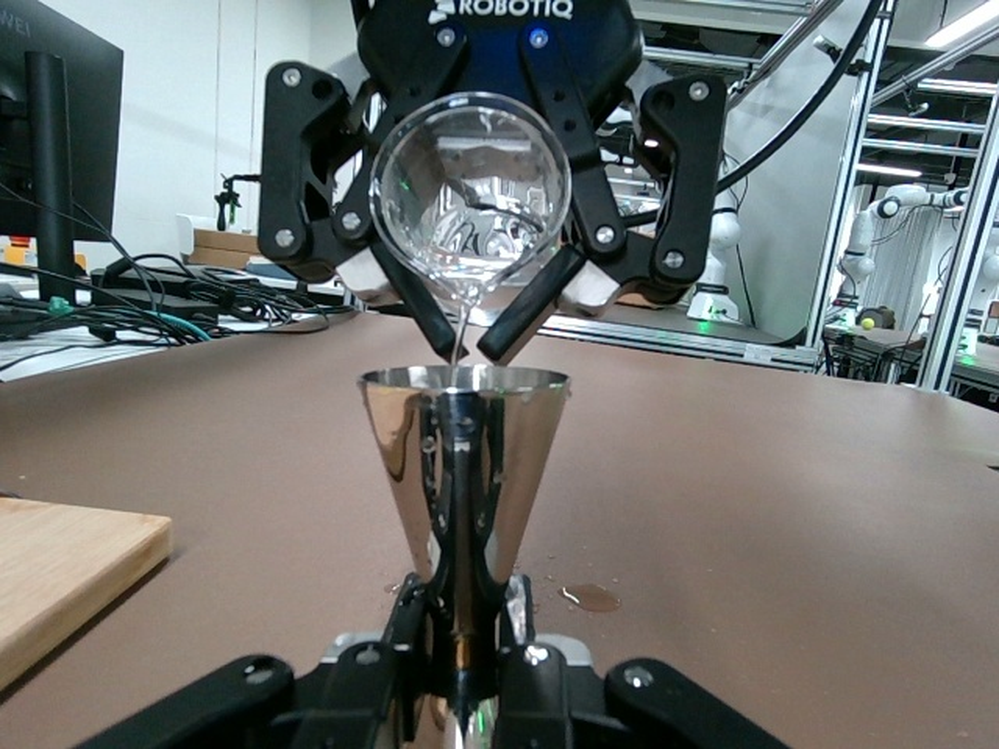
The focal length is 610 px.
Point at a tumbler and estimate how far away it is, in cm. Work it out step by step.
Position in the image: (462, 200)
Edges: (396, 257), (555, 136)
Size in the image = sqrt((555 - 396)^2 + (257 - 136)^2) = 200 px
Real size ≈ 5.5 cm
Depth = focal length * real size / size in the image = 610 * 5.5 / 200 = 16.8 cm
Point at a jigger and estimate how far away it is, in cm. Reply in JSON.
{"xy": [462, 442], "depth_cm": 11.0}
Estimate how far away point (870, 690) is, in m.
0.24
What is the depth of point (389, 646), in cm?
12.1
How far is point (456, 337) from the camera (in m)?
0.18
